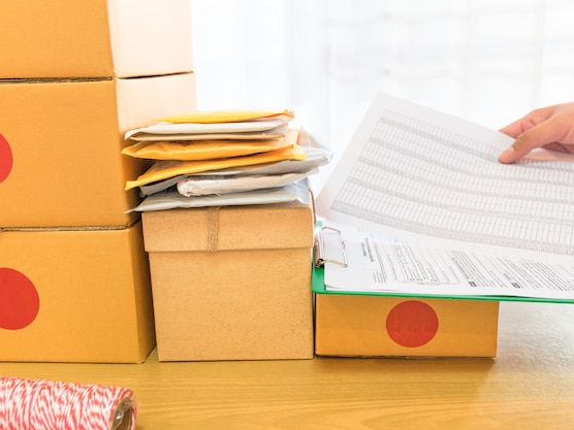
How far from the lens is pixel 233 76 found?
1.42 metres

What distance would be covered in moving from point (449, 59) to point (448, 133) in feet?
2.13

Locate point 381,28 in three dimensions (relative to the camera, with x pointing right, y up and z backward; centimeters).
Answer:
(21, 42, -136)

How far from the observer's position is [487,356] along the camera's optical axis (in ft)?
2.08

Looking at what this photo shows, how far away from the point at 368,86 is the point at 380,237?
0.74 meters

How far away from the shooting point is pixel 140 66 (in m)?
0.68

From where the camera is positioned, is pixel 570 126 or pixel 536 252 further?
pixel 570 126

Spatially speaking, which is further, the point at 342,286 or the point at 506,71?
the point at 506,71

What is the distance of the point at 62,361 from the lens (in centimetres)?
66

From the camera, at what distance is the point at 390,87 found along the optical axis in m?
1.41

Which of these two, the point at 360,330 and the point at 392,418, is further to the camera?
the point at 360,330

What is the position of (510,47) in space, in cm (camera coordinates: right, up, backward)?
(50, 37, -137)

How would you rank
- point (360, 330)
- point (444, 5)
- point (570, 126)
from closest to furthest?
point (360, 330) → point (570, 126) → point (444, 5)

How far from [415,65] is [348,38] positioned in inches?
6.5

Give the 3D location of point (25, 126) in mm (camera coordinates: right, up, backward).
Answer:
(-259, 88, -603)

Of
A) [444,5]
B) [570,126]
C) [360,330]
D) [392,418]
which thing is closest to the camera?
[392,418]

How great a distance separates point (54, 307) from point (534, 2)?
119cm

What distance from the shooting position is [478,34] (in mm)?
1360

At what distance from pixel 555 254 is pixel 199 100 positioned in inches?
38.6

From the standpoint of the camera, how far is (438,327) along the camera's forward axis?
0.63 metres

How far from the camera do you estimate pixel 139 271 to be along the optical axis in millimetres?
648

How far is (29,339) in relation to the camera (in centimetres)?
65

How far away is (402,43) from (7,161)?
3.27 ft
